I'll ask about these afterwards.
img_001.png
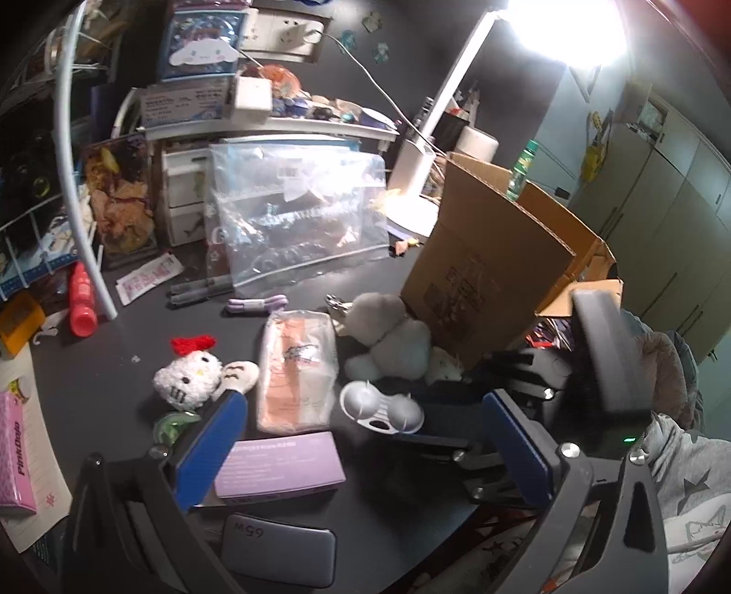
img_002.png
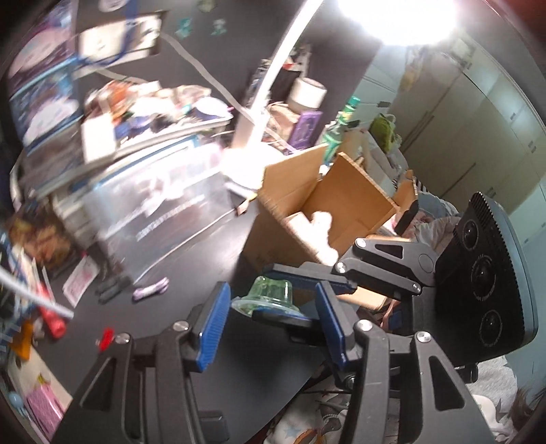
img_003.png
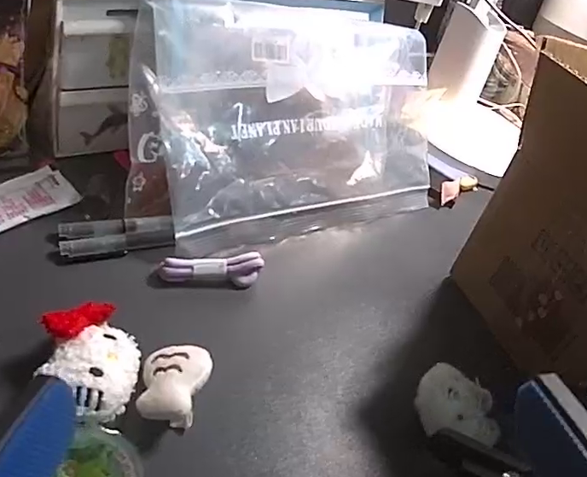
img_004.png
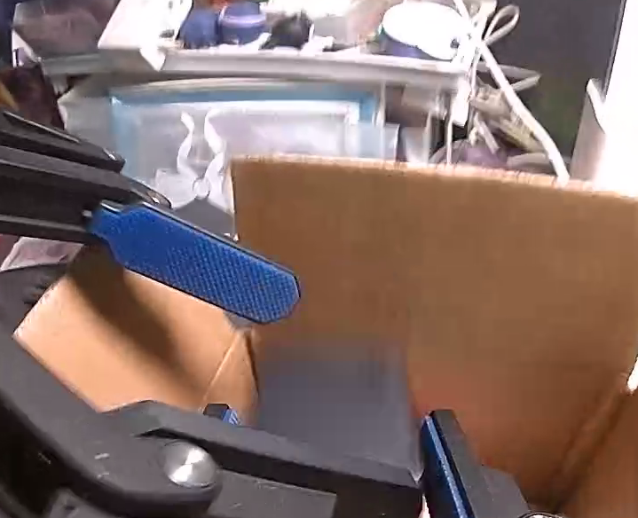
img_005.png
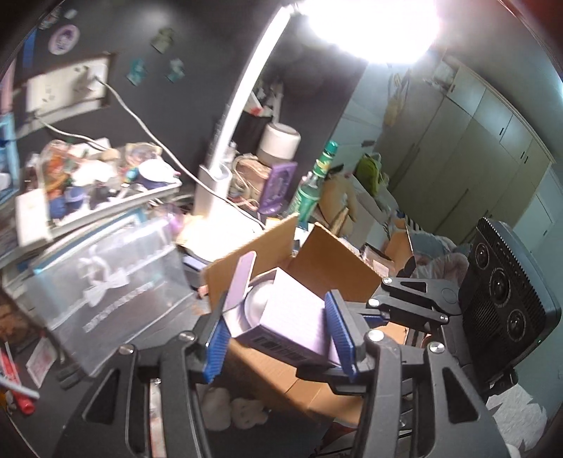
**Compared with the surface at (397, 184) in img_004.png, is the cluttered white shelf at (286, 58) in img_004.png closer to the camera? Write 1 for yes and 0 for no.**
0

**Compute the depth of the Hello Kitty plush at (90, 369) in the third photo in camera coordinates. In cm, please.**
20.9 cm.

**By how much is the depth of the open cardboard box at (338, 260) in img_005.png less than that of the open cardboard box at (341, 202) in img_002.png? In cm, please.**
7.8 cm.

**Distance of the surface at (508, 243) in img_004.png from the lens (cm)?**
16.4 cm.

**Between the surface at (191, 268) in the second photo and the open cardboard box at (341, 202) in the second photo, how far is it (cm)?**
27.9 cm.

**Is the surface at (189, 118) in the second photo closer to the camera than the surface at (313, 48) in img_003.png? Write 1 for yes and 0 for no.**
1

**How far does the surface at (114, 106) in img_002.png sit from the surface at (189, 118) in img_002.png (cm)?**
12.7 cm.

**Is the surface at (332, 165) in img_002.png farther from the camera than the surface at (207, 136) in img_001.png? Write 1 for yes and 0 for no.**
1

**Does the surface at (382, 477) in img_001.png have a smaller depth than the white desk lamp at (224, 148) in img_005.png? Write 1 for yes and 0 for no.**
1

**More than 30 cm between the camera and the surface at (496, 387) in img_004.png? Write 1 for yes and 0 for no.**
0

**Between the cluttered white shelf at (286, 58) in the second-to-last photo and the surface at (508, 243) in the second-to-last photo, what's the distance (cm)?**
20.8 cm.

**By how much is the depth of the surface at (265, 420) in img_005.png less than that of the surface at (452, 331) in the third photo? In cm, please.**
10.7 cm.

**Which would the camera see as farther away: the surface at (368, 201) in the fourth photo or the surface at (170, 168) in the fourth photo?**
The surface at (170, 168) in the fourth photo.

